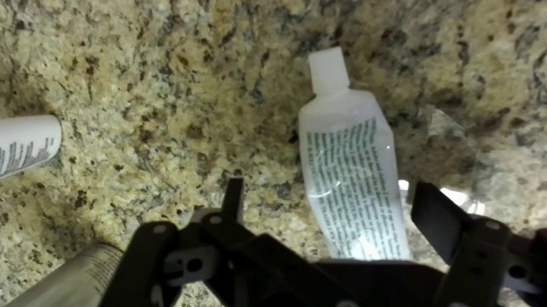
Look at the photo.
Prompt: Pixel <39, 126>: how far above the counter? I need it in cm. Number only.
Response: 1.6

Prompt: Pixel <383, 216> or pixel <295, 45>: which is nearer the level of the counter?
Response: pixel <295, 45>

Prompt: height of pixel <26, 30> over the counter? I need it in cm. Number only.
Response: 0.0

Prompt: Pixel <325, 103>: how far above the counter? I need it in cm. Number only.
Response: 1.5

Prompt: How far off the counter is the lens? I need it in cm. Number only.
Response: 16.9

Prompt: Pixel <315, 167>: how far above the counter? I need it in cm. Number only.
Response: 2.0

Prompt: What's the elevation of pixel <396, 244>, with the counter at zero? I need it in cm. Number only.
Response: 2.0

